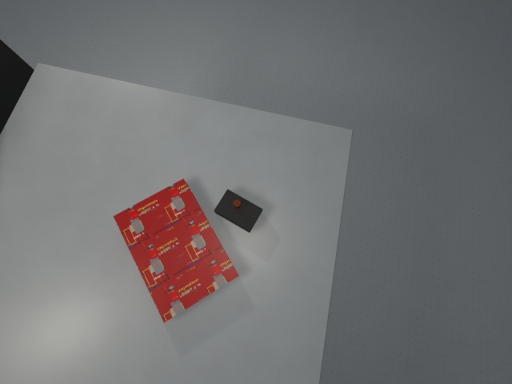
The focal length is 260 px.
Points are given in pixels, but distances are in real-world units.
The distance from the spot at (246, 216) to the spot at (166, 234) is 13.3cm.
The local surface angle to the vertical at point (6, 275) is 90°.
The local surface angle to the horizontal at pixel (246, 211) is 0°.
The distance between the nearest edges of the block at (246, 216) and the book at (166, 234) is 1.7cm.
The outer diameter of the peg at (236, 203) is 1.2cm.
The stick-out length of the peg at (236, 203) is 1.6cm.
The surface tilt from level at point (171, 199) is 0°.
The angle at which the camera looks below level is 75°.
